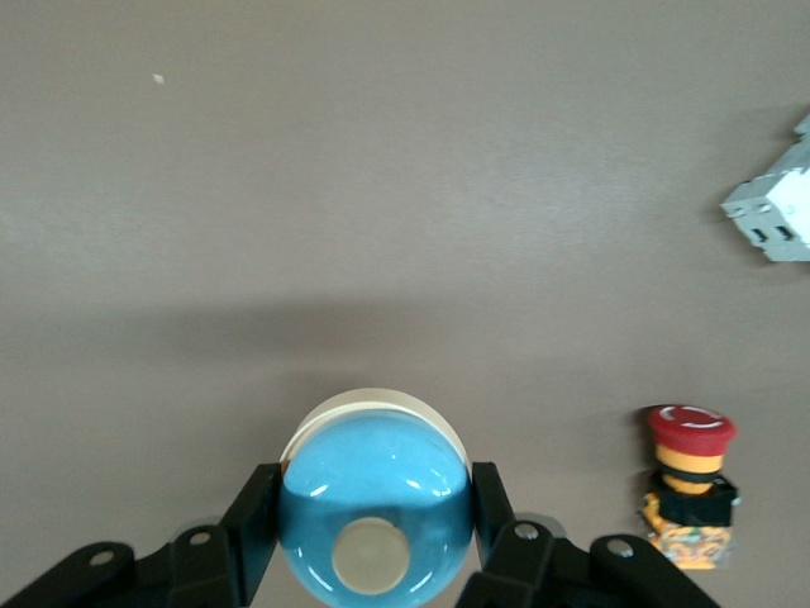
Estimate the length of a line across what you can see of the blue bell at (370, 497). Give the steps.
Physical size ≈ 5.4 cm
Edge pixels: (280, 497), (471, 497)
Size in the image = 471 − 280 = 191 px
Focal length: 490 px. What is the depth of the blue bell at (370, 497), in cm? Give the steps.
Distance from the camera = focal length × physical size ÷ size in the image = 490 × 5.4 ÷ 191 = 13.9 cm
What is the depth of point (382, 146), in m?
0.256
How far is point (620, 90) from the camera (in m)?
0.251
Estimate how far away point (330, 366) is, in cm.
26.6
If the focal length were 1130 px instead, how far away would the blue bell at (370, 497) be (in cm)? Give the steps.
Distance from the camera = focal length × physical size ÷ size in the image = 1130 × 5.4 ÷ 191 = 31.9 cm
